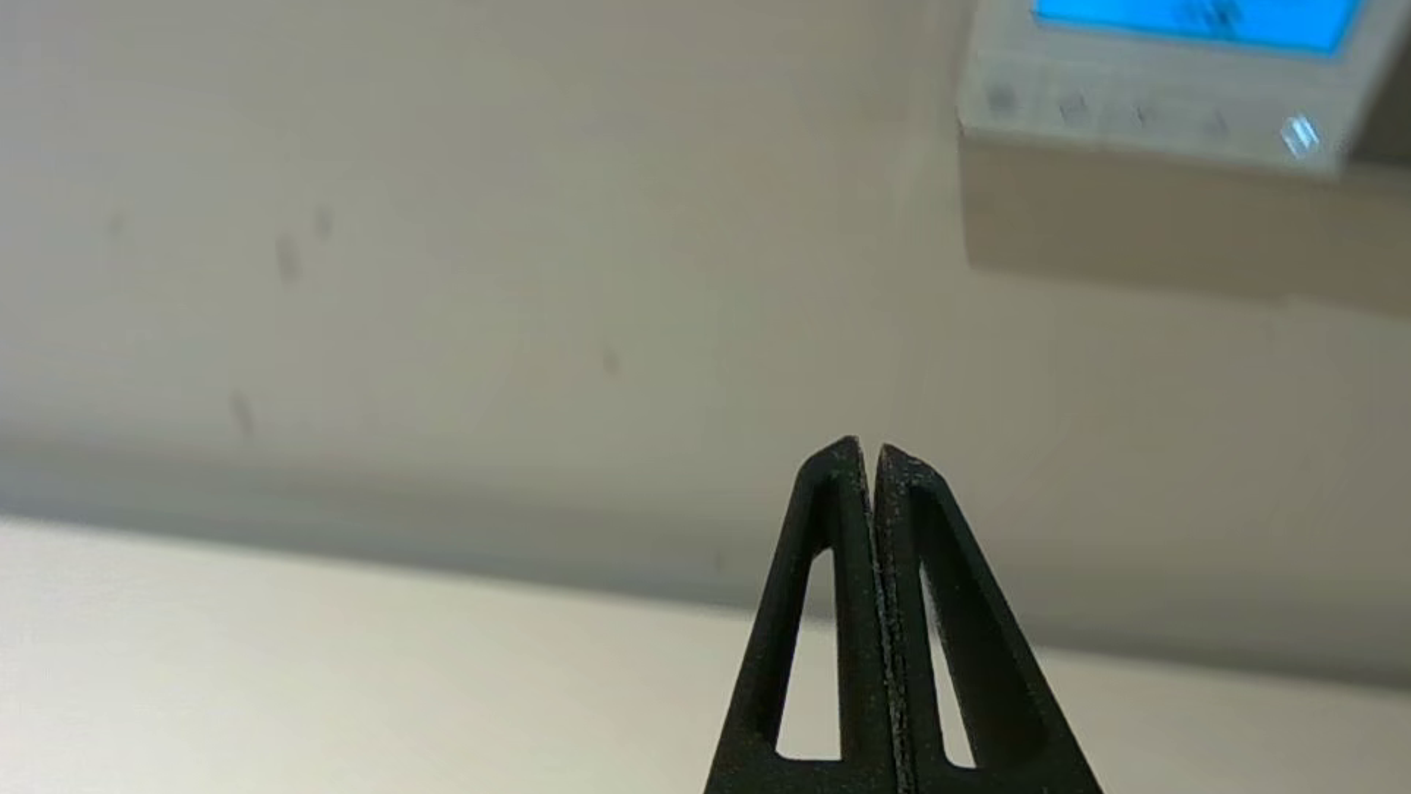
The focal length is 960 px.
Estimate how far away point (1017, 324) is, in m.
0.271
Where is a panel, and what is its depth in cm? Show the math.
Pixel: (1186, 53)
Edge pixels: (962, 71), (1388, 71)
Apparent size = 1388 − 962 = 426 px
Actual size ≈ 8.9 cm
Depth = focal length × actual size / apparent size = 960 × 8.9 / 426 = 20.1 cm
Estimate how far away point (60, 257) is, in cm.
29.0
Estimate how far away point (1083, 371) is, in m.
0.279
